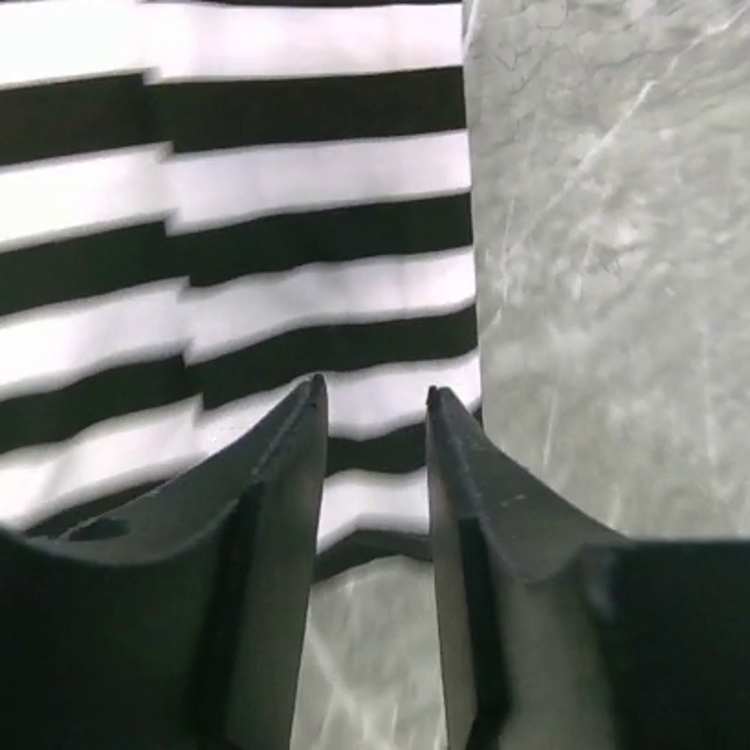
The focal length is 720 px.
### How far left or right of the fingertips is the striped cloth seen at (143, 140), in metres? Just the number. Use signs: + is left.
0.066

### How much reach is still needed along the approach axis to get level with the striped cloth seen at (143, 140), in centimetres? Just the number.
7.9

